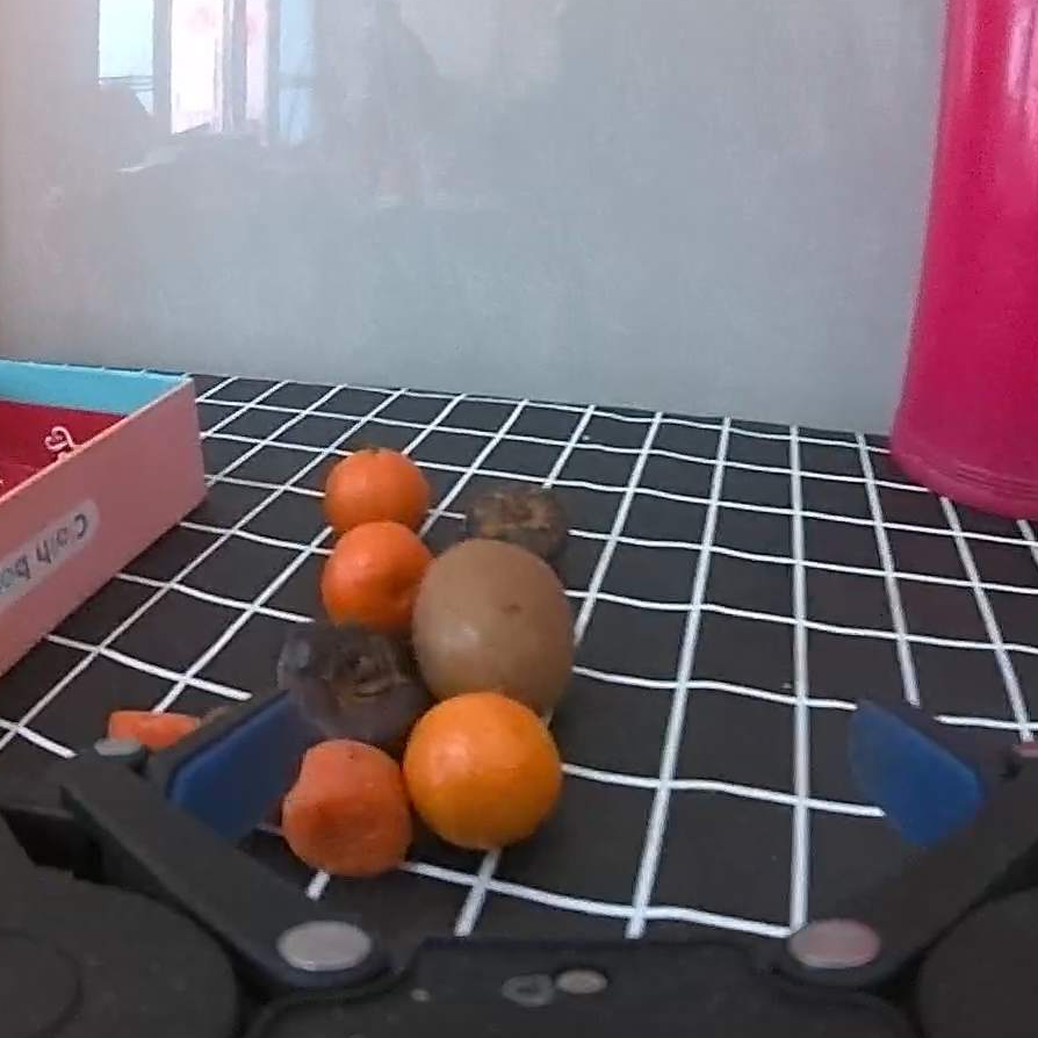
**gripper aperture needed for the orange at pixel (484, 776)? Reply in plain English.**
From the image, the width of the orange at pixel (484, 776) is estimated at 1.5 inches.

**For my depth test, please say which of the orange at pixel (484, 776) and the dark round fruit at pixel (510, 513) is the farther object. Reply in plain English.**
From the camera's viewpoint, the farther of the orange at pixel (484, 776) and the dark round fruit at pixel (510, 513) is the dark round fruit.

